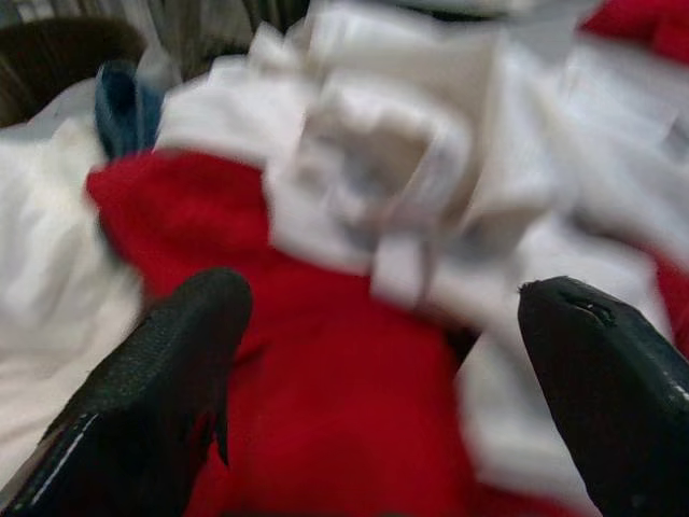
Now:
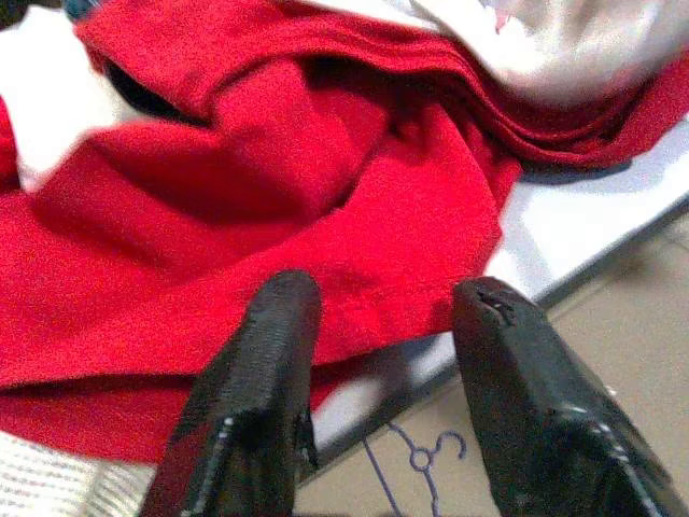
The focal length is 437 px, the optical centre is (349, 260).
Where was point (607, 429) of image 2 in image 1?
on the gripper
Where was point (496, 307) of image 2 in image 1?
on the gripper
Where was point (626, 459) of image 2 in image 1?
on the gripper
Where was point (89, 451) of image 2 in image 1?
out of view
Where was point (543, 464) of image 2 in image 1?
on the gripper
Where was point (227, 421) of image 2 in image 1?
on the gripper
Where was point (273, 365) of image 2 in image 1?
on the gripper
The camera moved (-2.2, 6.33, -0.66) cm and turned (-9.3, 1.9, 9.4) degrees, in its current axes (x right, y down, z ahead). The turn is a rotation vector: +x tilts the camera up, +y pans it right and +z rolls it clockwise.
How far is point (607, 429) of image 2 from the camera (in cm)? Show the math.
Same point in image 1: it moves with the camera, so can't triangulate
Estimated depth ≈ 5.5 cm
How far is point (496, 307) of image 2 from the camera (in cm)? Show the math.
Same point in image 1: it moves with the camera, so can't triangulate
Estimated depth ≈ 7.8 cm
